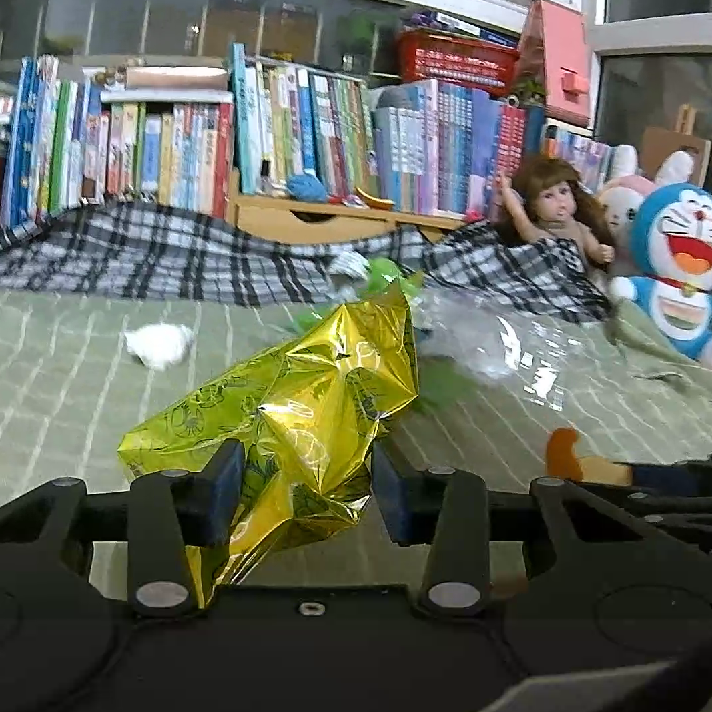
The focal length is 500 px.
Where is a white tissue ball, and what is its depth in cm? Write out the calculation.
Position in the image: (158, 345)
Endpoints: (156, 324), (165, 368)
Apparent size = √((165 − 156)² + (368 − 324)²) = 45 px
True size ≈ 3.5 cm
Depth = focal length × true size / apparent size = 500 × 3.5 / 45 = 38.9 cm
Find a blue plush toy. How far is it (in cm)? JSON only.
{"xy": [682, 270], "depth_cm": 52.0}
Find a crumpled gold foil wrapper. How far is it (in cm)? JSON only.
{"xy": [308, 404], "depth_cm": 15.1}
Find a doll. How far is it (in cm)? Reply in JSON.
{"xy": [558, 207], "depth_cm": 67.8}
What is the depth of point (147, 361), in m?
0.362
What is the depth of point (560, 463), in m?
0.207
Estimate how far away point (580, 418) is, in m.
0.370
